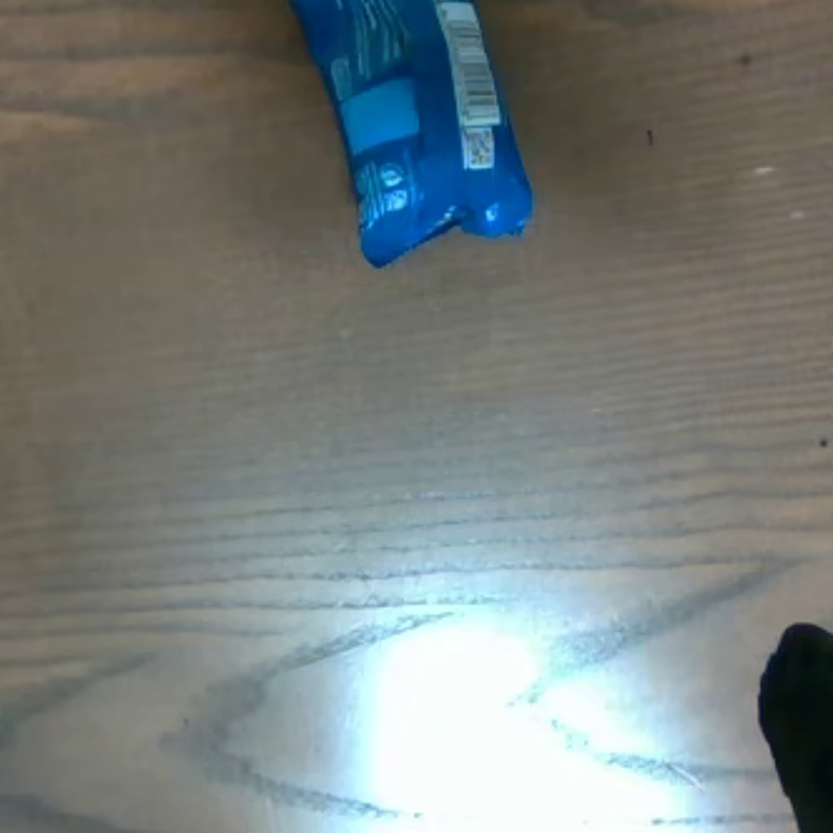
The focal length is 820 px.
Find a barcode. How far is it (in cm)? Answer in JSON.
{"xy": [460, 28], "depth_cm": 23.2}
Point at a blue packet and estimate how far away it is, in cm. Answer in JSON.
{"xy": [382, 6], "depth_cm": 23.2}
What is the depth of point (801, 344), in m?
0.265
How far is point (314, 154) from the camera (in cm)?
26.9
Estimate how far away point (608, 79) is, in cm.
26.2
